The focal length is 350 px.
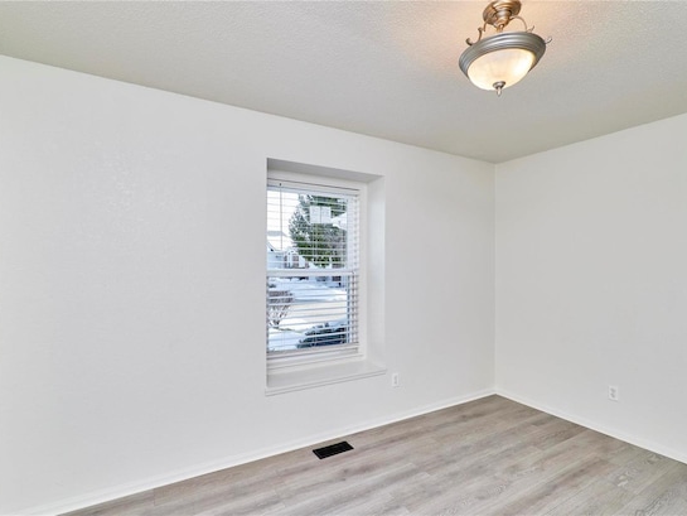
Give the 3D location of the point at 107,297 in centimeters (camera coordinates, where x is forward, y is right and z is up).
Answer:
(210, -140, -23)

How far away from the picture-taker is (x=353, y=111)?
2531 mm

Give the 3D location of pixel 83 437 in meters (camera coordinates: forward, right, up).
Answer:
(2.04, -1.50, -1.03)

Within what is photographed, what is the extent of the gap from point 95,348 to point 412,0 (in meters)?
2.43

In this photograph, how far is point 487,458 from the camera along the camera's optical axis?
2.54m

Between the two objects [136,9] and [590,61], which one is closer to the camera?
[136,9]

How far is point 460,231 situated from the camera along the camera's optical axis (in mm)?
3607

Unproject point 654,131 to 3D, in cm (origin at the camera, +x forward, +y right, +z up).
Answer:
(267, 237, 96)

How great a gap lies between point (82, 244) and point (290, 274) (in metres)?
1.44

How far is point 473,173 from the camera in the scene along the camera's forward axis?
3.71m

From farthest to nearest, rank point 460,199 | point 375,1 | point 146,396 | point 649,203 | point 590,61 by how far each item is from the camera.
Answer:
point 460,199 → point 649,203 → point 146,396 → point 590,61 → point 375,1

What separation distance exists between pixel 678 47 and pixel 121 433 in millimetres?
3669

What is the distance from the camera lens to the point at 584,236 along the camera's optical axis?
3.11 metres

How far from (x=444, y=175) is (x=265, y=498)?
303 cm

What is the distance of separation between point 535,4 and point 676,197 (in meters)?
2.10

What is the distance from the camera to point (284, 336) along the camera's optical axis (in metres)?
3.00

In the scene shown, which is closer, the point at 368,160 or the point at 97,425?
the point at 97,425

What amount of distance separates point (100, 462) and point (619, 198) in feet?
13.6

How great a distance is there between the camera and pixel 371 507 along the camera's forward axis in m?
2.02

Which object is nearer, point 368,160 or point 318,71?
point 318,71

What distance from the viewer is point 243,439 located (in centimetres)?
248

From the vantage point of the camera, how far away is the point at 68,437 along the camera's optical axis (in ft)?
6.61

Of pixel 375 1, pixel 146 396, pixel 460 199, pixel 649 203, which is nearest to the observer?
pixel 375 1
